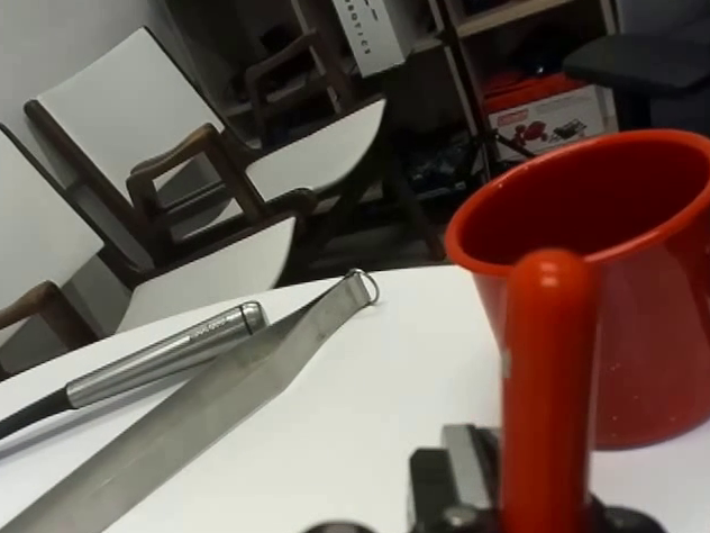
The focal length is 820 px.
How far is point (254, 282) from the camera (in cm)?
145.1
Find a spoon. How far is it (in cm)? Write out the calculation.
Position in the image: (551, 388)
Edge pixels: (502, 454), (588, 458)
Apparent size = √((588 − 502)² + (458 − 454)²) = 86 px
Real size ≈ 1.2 cm
Depth = focal length × real size / apparent size = 820 × 1.2 / 86 = 11.4 cm
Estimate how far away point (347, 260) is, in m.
2.55
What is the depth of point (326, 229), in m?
1.76
